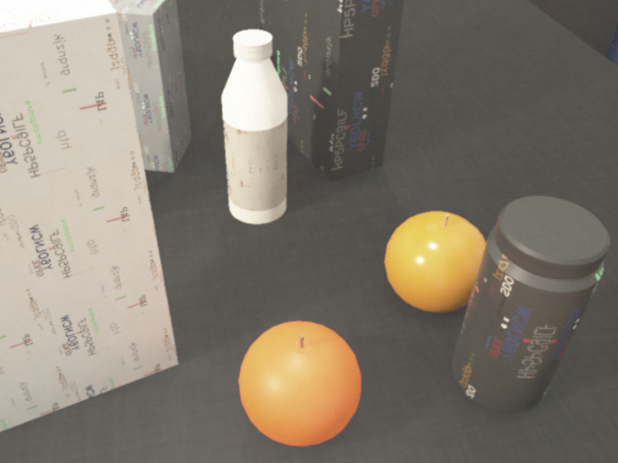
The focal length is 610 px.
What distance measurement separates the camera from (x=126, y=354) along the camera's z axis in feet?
1.338

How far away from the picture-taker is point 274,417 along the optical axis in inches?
14.08

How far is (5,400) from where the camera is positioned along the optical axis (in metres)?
0.380

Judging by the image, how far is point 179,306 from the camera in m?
0.483

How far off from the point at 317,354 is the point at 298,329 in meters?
0.023

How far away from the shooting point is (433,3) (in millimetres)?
986

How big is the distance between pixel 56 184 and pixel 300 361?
0.168 metres

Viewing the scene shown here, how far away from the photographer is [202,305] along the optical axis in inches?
19.07

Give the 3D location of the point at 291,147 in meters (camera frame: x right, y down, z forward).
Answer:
(-0.019, -0.090, 0.659)

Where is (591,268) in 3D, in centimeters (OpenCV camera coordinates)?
(15.1, 2.0, 33.5)

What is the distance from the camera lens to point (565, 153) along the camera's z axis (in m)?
0.664

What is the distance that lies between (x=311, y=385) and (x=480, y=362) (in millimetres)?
117

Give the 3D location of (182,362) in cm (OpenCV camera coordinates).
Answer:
(-9.2, 9.5, 44.2)

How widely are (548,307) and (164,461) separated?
249 millimetres

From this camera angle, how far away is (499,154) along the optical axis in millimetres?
659

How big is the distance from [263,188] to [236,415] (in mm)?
205

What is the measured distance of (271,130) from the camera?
50.2 centimetres
